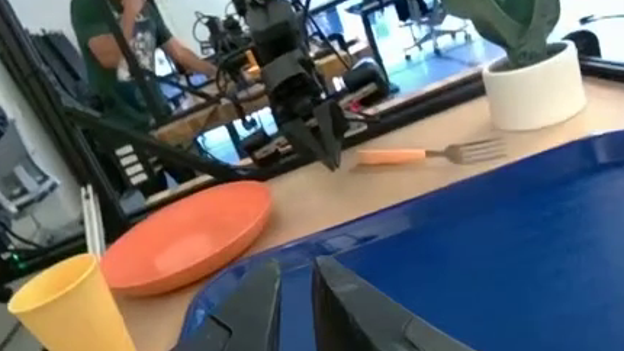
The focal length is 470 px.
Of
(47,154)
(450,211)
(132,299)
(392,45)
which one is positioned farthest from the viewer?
(392,45)

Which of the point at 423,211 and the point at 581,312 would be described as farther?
the point at 423,211

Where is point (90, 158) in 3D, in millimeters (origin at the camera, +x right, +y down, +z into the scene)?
(-358, -28, 737)

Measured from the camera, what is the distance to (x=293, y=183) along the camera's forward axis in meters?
0.692

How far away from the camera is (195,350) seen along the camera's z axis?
6.2 centimetres

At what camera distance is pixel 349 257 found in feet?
1.500

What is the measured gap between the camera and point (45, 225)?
3.682 metres

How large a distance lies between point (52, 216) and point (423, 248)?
3954 millimetres

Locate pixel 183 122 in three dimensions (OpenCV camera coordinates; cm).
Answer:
(-49.4, -20.2, 179.3)

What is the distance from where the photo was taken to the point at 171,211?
689 millimetres

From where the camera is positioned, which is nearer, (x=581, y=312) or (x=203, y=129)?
(x=581, y=312)

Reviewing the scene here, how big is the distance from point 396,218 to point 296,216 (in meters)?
0.160

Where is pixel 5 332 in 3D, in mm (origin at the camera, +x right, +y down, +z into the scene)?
(-1904, 975, 2699)

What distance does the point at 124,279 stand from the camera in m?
0.567

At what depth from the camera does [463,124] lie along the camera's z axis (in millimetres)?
666

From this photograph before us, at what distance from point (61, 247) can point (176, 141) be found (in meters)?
1.051

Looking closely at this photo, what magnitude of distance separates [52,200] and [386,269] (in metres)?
3.911

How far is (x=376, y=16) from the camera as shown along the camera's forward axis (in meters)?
4.420

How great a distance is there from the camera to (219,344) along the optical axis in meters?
0.064

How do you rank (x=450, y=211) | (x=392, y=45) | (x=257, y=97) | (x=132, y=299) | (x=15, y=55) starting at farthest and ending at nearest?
(x=392, y=45), (x=257, y=97), (x=15, y=55), (x=132, y=299), (x=450, y=211)

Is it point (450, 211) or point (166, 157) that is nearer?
point (450, 211)

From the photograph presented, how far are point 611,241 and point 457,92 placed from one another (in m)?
0.436

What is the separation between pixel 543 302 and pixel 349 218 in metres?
0.241
